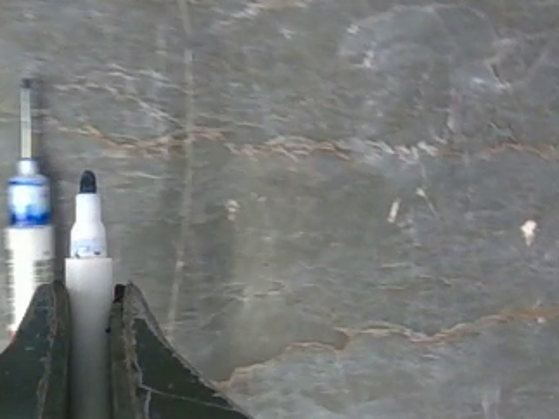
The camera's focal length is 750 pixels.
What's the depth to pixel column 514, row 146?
19.7 cm

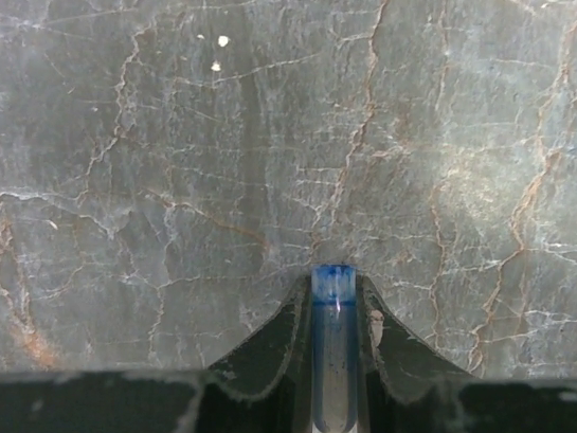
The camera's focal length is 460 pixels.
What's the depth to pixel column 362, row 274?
14.7 cm

